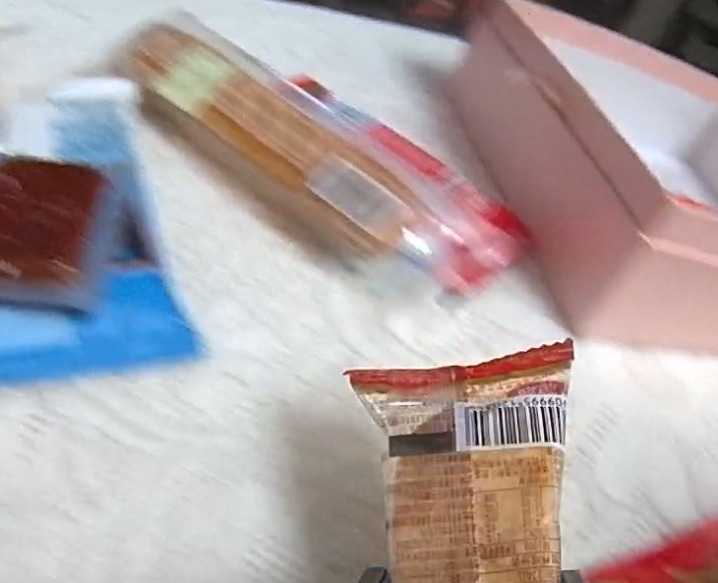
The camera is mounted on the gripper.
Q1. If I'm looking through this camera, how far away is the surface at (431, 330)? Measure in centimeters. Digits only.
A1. 24.3

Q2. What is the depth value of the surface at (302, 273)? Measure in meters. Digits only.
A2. 0.243

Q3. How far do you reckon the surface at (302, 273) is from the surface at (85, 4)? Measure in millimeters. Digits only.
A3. 229

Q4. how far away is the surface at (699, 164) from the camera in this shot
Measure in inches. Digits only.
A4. 18.3

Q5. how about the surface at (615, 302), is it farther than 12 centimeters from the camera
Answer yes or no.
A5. Yes.

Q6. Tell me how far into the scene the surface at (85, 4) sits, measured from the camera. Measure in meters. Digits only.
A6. 0.355

